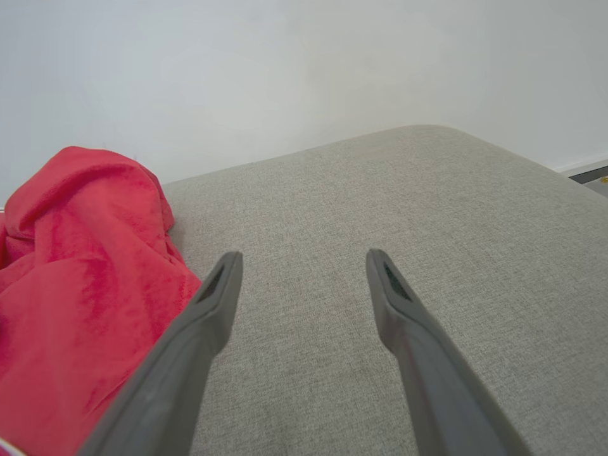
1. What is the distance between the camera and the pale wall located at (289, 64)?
about 0.518 meters
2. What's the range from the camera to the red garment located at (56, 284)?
about 0.179 meters
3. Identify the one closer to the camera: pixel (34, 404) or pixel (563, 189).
pixel (34, 404)
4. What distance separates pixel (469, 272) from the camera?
about 0.189 meters
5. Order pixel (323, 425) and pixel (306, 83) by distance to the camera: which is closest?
pixel (323, 425)
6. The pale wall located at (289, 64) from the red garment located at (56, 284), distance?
about 0.466 meters
